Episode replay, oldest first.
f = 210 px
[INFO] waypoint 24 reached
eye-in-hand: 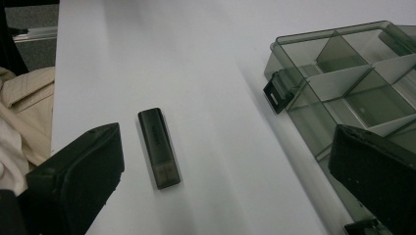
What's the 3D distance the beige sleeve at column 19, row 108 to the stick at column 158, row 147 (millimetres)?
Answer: Approx. 213 millimeters
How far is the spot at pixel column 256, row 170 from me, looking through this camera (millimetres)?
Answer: Approx. 159 millimeters
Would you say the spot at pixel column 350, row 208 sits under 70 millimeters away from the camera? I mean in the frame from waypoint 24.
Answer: Nope
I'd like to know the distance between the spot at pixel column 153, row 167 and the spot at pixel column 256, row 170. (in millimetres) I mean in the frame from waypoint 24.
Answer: Approx. 75 millimeters
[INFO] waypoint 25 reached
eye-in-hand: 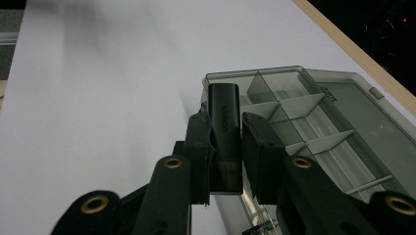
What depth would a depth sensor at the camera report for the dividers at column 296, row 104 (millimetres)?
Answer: Approx. 228 millimeters
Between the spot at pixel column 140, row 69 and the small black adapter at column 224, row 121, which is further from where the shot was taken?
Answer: The spot at pixel column 140, row 69
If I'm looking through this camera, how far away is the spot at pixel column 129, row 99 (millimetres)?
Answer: Approx. 232 millimeters
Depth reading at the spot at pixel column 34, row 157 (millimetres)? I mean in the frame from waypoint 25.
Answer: Approx. 178 millimeters
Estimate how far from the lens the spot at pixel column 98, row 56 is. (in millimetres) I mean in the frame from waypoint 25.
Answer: Approx. 261 millimeters
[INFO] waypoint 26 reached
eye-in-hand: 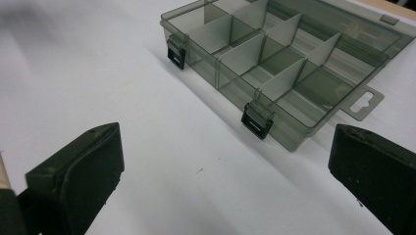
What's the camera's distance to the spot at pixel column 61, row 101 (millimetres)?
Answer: Approx. 214 millimeters
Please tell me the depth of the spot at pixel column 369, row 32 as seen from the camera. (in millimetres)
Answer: Approx. 283 millimeters
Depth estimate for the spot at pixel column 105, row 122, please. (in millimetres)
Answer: Approx. 200 millimeters
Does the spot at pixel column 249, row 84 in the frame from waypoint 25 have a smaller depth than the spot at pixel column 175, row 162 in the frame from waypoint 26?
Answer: Nope
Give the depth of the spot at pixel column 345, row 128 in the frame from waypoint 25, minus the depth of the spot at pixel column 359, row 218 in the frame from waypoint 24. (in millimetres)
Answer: 79 millimeters
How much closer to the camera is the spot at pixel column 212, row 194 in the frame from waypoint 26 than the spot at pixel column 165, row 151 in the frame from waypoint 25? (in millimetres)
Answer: 40 millimeters
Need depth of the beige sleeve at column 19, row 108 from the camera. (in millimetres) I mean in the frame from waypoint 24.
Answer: Approx. 250 millimeters
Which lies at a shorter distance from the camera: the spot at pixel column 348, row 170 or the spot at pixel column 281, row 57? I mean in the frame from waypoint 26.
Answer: The spot at pixel column 348, row 170
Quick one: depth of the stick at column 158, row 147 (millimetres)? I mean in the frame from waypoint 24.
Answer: Approx. 153 millimeters
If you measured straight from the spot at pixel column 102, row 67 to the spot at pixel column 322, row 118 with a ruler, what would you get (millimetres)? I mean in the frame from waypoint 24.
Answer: Approx. 194 millimeters
